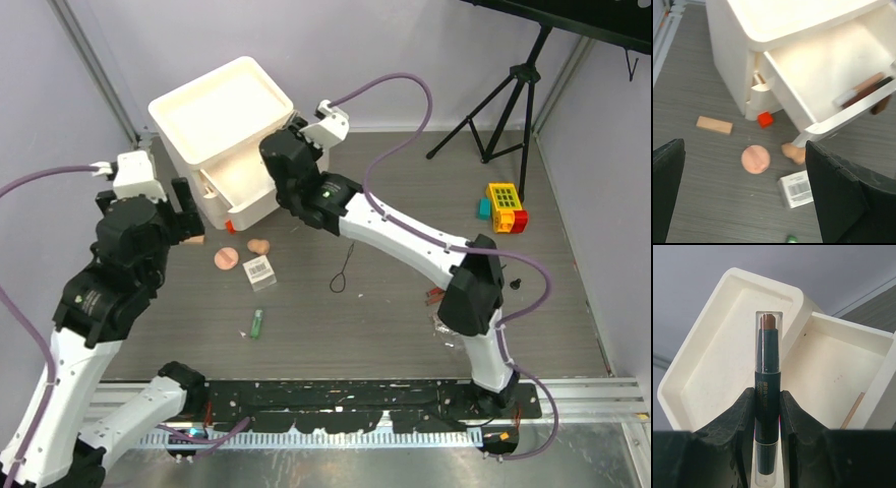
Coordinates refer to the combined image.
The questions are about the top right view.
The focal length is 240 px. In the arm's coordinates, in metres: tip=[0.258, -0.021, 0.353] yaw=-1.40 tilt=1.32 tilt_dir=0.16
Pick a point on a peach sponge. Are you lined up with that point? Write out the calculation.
Peach sponge: pixel (794, 152)
Where the gripper would land if lowered vertically: (741, 203)
Offset right in the image ≈ 0.104 m
Offset up in the image ≈ 0.093 m
Image right, in the arm's axes = (cos(yaw), sin(yaw)) = (cos(-1.40), sin(-1.40)) = (0.170, -0.985)
Image up, in the arm's axes = (-sin(yaw), cos(yaw)) = (0.985, 0.170)
Move = offset right × image right + offset up × image up = 0.104 × (0.170, -0.985) + 0.093 × (0.985, 0.170) = (0.109, -0.087) m
Target = tip + move = (0.258, -0.021) + (0.109, -0.087) = (0.367, -0.108) m
Length of the move = √(0.109² + (-0.087)²) = 0.139 m
Lined up (within 0.02 m)? 0.139 ≥ 0.02, so no
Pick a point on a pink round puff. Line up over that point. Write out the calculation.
Pink round puff: pixel (755, 159)
Where the gripper would land if lowered vertically: (741, 203)
Offset right in the image ≈ 0.027 m
Offset up in the image ≈ 0.085 m
Image right, in the arm's axes = (cos(yaw), sin(yaw)) = (cos(-1.40), sin(-1.40)) = (0.170, -0.985)
Image up, in the arm's axes = (-sin(yaw), cos(yaw)) = (0.985, 0.170)
Move = offset right × image right + offset up × image up = 0.027 × (0.170, -0.985) + 0.085 × (0.985, 0.170) = (0.088, -0.012) m
Target = tip + move = (0.258, -0.021) + (0.088, -0.012) = (0.346, -0.033) m
Length of the move = √(0.088² + (-0.012)²) = 0.089 m
Already lined up (within 0.02 m)? 0.089 ≥ 0.02, so no
